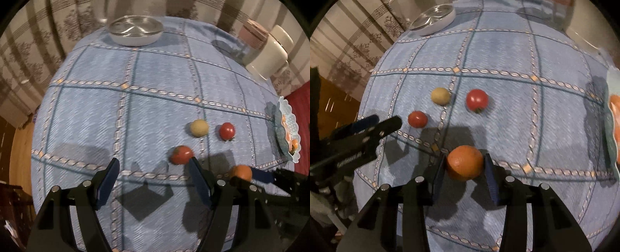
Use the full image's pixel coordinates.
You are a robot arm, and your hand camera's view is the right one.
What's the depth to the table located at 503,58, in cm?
Depth: 16.6 cm.

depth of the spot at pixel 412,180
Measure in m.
Close to 0.075 m.

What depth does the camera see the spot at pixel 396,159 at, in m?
Depth: 0.181 m.

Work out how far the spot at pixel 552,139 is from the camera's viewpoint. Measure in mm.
It's about 123 mm away.

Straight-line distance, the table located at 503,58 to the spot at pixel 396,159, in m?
Best guess: 0.251 m.

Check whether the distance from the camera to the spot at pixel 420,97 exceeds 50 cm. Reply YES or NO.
NO

